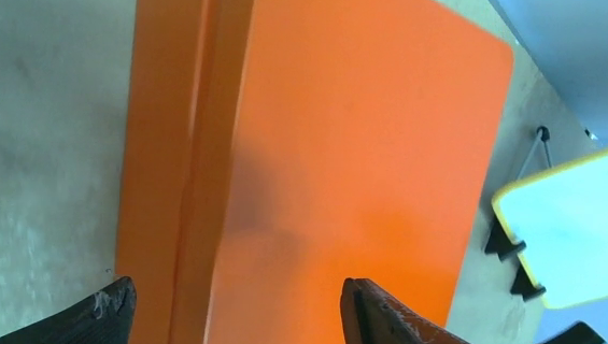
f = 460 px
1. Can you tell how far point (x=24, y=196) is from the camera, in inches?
6.6 in.
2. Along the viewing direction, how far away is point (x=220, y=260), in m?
0.155 m.
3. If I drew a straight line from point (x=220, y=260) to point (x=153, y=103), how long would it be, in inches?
2.7 in.
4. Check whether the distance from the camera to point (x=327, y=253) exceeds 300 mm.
No.
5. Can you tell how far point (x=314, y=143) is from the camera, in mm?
176 mm.
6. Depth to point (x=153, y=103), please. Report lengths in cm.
17.9 cm.
